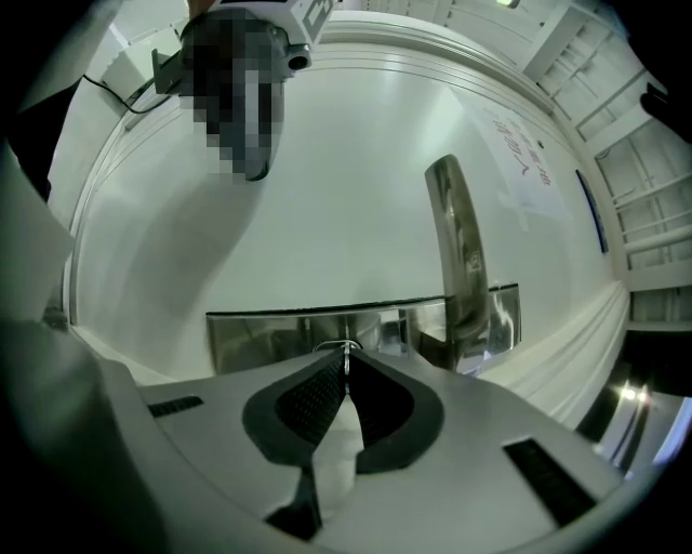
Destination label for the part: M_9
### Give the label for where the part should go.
The part should go to M_9.

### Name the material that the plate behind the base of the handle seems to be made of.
polished metal

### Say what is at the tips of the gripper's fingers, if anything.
a small shiny piece

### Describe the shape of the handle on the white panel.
It is a long, slightly curved bar with a rounded end.

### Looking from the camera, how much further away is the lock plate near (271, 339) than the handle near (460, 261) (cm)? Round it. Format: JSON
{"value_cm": 4}

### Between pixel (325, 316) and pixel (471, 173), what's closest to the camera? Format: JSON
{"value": "pixel (325, 316)"}

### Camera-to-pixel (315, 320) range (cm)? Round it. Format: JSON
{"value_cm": 12}

